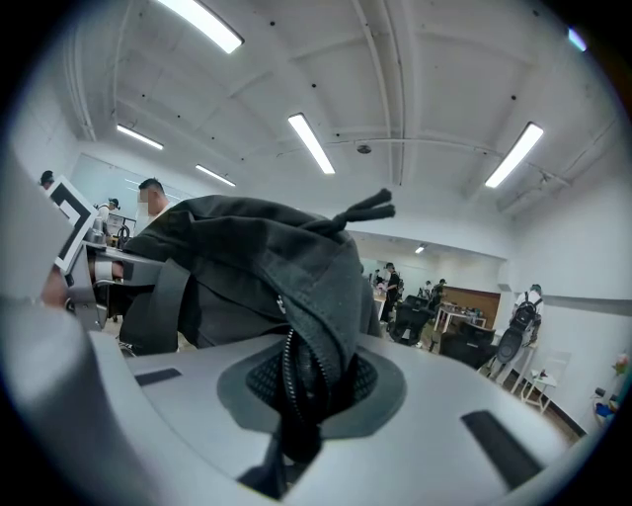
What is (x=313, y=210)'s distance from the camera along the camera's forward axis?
158.33 inches

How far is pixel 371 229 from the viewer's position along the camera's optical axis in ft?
10.847

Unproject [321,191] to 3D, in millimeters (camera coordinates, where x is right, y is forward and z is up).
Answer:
(88, 3980, 1762)

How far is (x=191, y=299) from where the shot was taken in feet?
0.428

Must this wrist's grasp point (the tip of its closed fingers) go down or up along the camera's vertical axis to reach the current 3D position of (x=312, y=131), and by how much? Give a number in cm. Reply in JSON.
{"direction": "up", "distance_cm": 164.1}

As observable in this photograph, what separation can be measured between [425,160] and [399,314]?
2.892 metres

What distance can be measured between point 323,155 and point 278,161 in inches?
90.68

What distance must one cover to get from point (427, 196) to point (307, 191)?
315.0cm

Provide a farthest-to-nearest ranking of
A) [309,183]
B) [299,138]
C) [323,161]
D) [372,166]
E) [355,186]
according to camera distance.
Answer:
1. [309,183]
2. [355,186]
3. [372,166]
4. [299,138]
5. [323,161]

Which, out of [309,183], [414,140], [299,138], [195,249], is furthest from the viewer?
[309,183]

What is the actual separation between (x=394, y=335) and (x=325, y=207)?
331.7cm

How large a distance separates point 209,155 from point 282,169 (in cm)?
231.6

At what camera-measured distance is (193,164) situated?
353.1cm

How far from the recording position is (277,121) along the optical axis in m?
2.300

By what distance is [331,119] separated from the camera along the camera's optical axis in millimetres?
2054

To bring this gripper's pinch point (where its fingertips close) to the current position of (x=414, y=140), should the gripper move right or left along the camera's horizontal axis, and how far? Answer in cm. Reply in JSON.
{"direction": "right", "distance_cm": 126.2}

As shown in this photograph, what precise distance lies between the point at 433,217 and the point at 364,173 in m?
1.960

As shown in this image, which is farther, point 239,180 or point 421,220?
point 239,180

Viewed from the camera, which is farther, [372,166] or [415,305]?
[372,166]

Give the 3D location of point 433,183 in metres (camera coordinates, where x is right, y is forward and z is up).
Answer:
(2.657, 2.752, 1.641)

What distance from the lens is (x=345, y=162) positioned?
10.494 feet

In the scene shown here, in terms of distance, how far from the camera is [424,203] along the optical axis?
287.9 cm

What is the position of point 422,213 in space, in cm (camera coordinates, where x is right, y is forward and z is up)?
(232.3, 287.7, 89.9)

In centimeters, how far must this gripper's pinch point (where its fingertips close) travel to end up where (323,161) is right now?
260.1

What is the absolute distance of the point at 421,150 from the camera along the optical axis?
6.789 feet

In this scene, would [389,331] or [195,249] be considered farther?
[389,331]

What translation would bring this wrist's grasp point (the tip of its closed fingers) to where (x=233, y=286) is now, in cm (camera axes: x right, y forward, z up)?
(-7.3, 2.1, 2.3)
